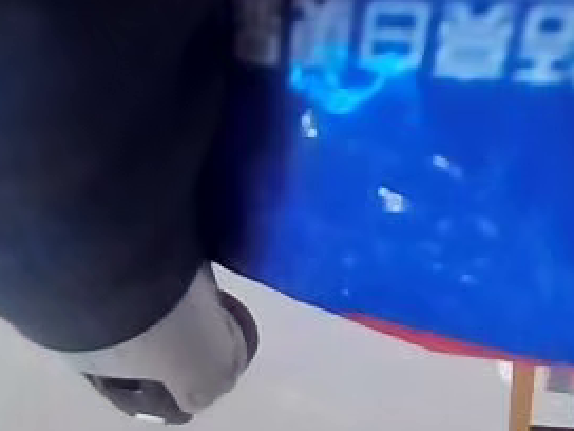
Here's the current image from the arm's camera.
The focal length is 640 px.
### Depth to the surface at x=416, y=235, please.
0.079 meters

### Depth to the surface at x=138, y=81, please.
0.064 meters

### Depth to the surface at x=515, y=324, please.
0.077 meters

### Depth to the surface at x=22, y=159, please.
0.060 meters

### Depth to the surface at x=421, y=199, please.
0.077 meters

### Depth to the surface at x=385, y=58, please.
0.073 meters

